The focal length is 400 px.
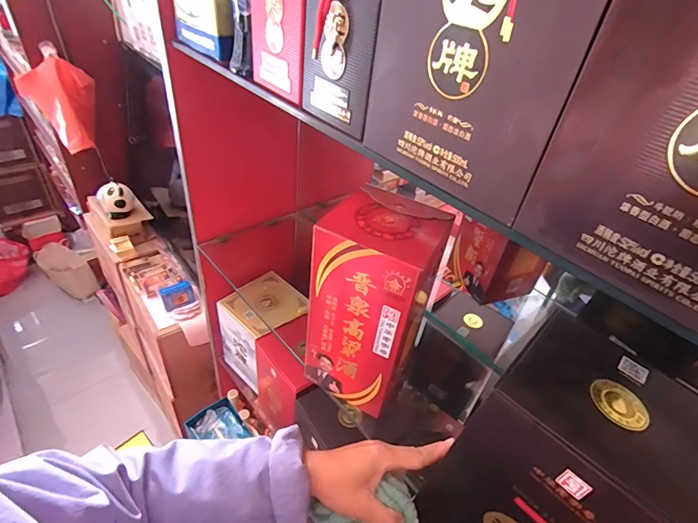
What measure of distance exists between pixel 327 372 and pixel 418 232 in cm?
24.4

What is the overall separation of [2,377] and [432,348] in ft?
6.77

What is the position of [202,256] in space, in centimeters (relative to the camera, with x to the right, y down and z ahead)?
(-31.5, -1.1, 85.1)

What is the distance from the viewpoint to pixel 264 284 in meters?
0.96

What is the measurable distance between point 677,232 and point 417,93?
180 mm

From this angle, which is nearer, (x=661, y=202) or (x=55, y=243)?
(x=661, y=202)

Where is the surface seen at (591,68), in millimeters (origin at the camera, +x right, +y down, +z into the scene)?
(123, -98, 202)

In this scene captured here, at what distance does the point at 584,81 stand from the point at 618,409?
23.6cm

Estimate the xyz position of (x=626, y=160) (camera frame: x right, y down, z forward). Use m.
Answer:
(0.142, -0.052, 0.203)

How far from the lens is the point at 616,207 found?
0.696 ft

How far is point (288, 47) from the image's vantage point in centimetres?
39.1

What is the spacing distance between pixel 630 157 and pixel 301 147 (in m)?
0.76

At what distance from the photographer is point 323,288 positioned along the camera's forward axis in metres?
0.46

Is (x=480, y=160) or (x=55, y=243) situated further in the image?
(x=55, y=243)

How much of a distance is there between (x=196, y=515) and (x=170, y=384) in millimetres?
1100

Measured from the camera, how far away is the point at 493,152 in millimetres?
258

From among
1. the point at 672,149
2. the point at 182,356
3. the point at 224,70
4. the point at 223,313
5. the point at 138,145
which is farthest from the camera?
the point at 138,145

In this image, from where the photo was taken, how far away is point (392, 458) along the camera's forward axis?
394mm

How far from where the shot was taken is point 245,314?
0.89 m

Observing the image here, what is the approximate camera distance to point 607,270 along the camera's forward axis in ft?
0.75

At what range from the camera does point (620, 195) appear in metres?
0.21

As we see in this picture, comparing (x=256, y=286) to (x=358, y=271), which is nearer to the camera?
(x=358, y=271)

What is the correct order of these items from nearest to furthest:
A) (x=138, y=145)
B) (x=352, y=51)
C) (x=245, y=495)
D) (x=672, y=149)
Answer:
(x=672, y=149), (x=352, y=51), (x=245, y=495), (x=138, y=145)
